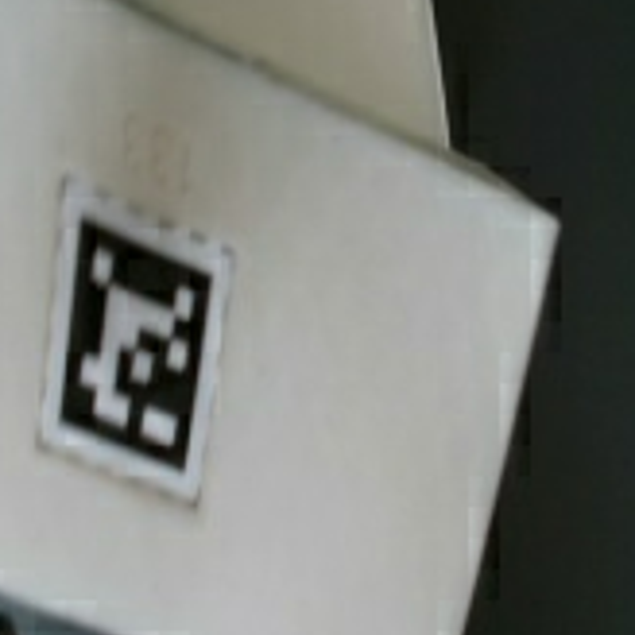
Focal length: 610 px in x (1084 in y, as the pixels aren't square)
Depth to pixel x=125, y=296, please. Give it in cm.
9.3
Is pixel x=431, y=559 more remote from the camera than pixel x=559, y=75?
No
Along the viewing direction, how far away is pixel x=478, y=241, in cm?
9.7
